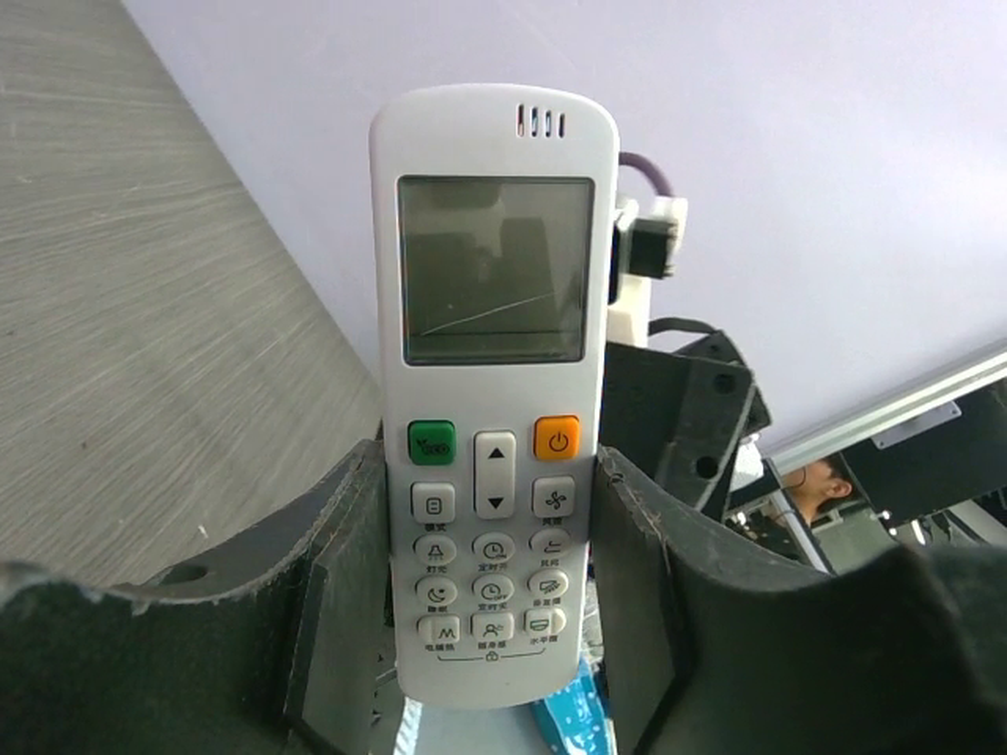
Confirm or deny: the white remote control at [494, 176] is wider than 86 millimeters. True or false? false
